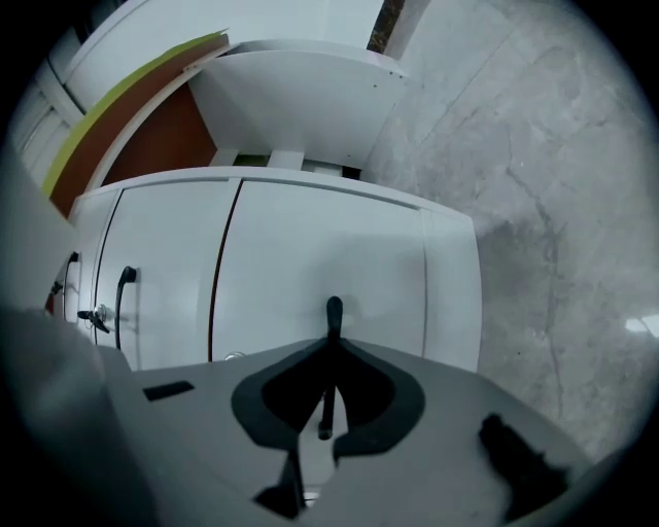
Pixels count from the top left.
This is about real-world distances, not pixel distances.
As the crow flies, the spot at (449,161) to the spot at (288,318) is 31.1 centimetres.
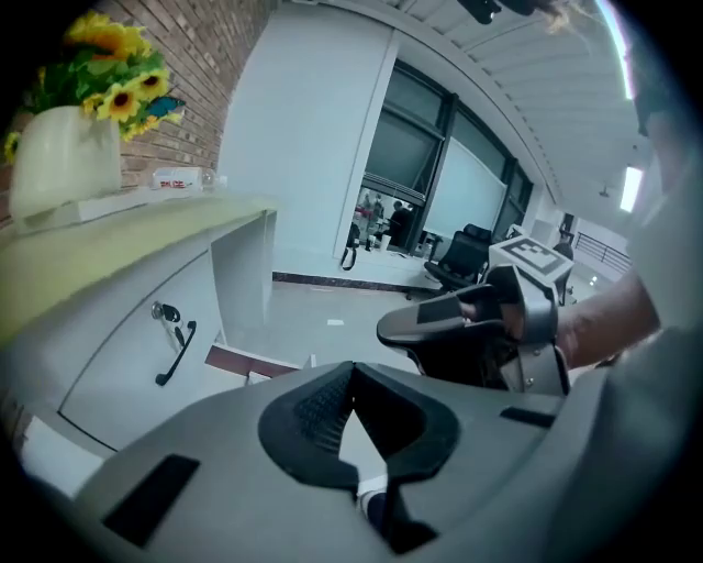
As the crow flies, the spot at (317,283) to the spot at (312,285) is 5.5 centimetres.
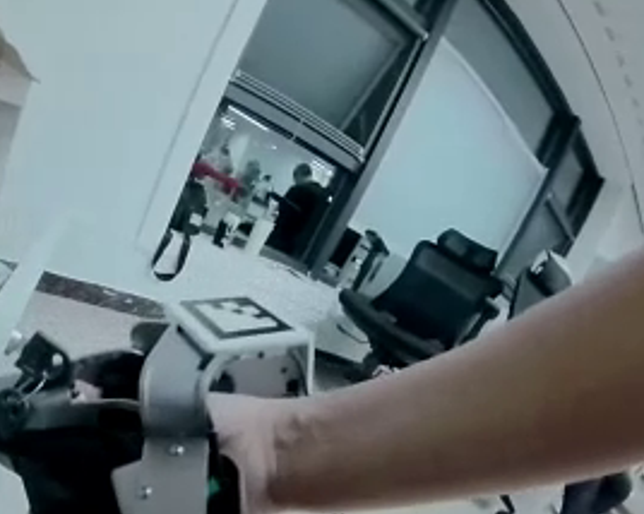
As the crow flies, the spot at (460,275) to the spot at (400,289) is 33.9 centimetres.
